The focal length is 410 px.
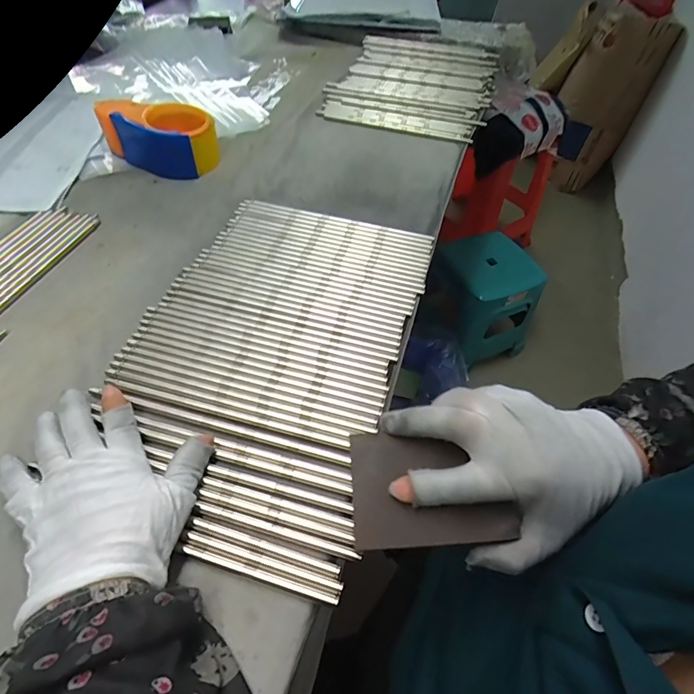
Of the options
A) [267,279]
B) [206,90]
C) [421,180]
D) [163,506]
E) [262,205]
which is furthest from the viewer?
[206,90]

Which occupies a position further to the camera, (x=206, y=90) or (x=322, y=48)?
(x=322, y=48)

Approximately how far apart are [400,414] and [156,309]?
0.840 ft

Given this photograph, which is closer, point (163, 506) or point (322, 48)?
point (163, 506)

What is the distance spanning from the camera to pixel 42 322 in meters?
0.373

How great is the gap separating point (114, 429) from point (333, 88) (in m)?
0.632

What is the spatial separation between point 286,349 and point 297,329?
25 mm

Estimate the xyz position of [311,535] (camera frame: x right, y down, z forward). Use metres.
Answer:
(-0.023, 0.122, 0.267)

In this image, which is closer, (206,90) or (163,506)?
(163,506)

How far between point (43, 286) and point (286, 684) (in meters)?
0.398

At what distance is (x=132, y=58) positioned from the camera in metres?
0.727

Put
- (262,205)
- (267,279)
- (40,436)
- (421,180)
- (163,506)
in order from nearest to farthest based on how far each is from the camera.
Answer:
(163,506) < (40,436) < (267,279) < (262,205) < (421,180)

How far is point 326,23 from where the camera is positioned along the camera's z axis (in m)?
0.807

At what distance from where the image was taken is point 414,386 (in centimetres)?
122.1

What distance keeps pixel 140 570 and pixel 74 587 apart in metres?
0.029

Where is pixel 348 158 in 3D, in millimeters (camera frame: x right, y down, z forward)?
(3, -262, 576)

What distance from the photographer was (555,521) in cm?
23.4

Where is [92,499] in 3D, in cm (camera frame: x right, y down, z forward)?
(-15.0, 9.0, 24.5)

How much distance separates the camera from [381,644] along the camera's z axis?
1.218 ft

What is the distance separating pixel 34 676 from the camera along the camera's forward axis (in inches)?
6.80

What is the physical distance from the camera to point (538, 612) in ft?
0.711

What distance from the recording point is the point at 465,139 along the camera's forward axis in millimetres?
608

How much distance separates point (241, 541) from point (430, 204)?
0.428 metres
